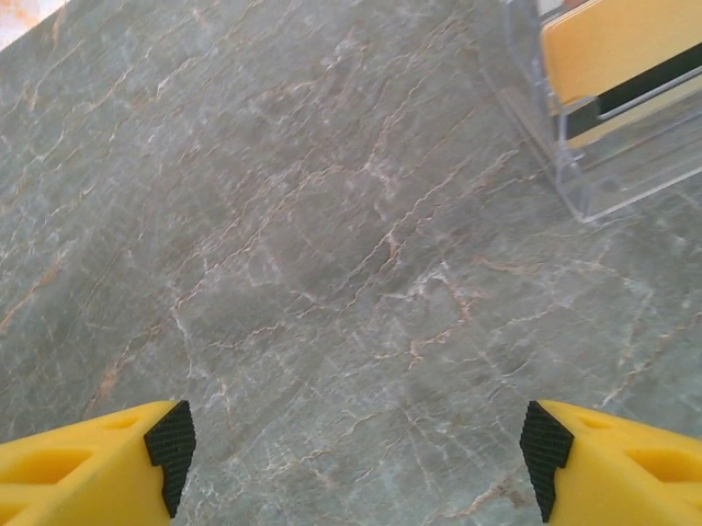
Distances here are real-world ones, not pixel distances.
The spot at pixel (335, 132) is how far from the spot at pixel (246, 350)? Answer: The 3D distance between the spot at pixel (246, 350) and the spot at pixel (335, 132) comes to 14 cm.
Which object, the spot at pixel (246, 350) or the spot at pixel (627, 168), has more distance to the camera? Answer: Of the spot at pixel (246, 350) and the spot at pixel (627, 168), the one sitting further away is the spot at pixel (246, 350).
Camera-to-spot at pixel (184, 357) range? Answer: The spot at pixel (184, 357) sits 25 cm from the camera.
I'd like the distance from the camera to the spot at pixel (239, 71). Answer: The range from the camera to the spot at pixel (239, 71) is 29 cm.
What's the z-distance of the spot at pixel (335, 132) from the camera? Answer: The range from the camera to the spot at pixel (335, 132) is 25 cm.
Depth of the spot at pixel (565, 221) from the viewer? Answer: From the look of it, the spot at pixel (565, 221) is 20 cm from the camera.
